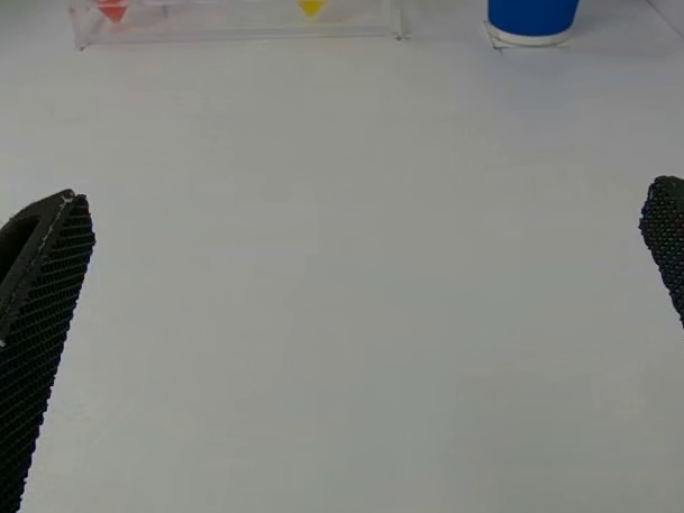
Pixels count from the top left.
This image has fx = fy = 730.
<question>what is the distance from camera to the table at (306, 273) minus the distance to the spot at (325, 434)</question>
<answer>With the spot at (325, 434) set to zero depth, the table at (306, 273) sits at 6.7 centimeters.</answer>
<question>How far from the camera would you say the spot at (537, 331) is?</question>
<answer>Relative to the camera, the spot at (537, 331) sits at a depth of 29.8 centimeters.</answer>
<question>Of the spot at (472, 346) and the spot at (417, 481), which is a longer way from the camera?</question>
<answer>In this photo, of the spot at (472, 346) and the spot at (417, 481), the more distant one is the spot at (472, 346).</answer>
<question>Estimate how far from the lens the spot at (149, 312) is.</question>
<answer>Looking through the camera, the spot at (149, 312) is about 30.8 centimeters away.</answer>
